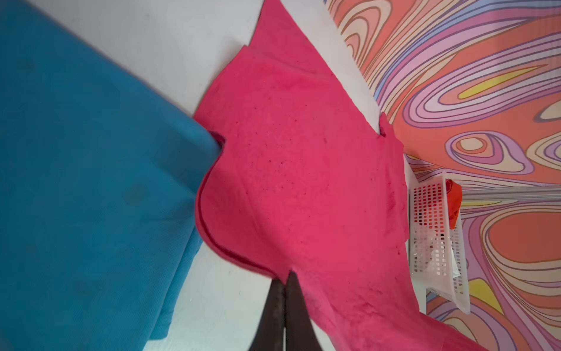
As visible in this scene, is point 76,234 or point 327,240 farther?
point 327,240

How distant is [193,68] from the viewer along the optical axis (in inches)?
8.14

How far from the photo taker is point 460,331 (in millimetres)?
636

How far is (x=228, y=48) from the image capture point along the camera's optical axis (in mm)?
239

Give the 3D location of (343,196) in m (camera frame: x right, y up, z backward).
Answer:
(0.117, -0.035, -0.369)

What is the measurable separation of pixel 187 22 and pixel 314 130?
21.5cm

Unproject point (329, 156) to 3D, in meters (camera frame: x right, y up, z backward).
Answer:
(0.088, 0.032, -0.355)

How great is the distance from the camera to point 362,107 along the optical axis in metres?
0.496

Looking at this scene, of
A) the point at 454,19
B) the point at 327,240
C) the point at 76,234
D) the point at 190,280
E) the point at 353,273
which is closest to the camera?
the point at 76,234

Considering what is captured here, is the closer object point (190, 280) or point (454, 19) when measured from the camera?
point (190, 280)

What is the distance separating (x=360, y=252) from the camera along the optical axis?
1.264 feet

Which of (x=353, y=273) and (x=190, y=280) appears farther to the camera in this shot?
(x=353, y=273)

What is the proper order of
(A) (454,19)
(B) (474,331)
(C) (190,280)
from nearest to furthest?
(C) (190,280)
(A) (454,19)
(B) (474,331)

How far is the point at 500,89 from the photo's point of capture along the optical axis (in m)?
0.489

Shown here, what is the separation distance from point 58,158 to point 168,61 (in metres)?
0.117

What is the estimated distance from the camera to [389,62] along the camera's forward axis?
51.9 centimetres

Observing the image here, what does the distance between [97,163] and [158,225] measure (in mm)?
57

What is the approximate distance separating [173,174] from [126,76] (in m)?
0.078

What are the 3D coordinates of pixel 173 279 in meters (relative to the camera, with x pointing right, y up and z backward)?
(-0.084, -0.077, -0.160)

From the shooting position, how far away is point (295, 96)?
1.013ft

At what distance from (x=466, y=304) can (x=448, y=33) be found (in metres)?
0.724

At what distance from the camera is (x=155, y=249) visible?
153 mm

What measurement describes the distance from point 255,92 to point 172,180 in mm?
150
